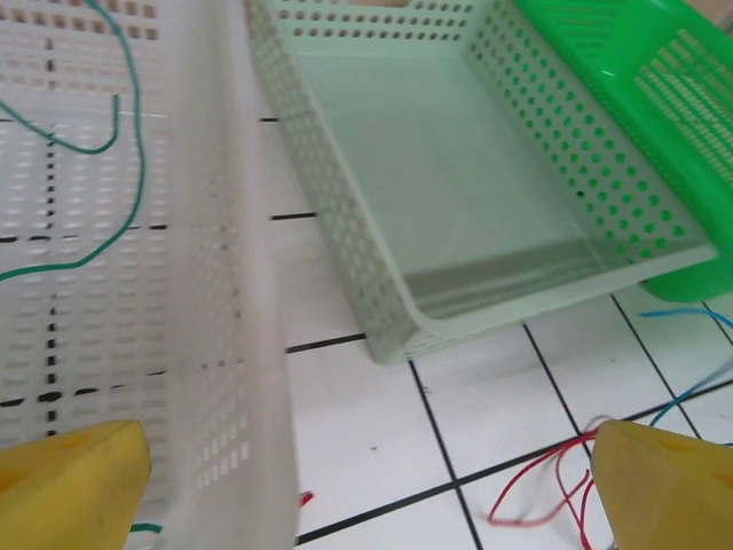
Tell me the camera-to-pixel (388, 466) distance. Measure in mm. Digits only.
256

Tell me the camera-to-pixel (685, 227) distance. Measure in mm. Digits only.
326

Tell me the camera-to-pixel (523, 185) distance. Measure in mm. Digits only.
414

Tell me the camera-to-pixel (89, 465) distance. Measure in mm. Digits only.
76

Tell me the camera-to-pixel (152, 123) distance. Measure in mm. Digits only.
314

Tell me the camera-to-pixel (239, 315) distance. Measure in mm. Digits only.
174

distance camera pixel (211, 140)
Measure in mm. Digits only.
251

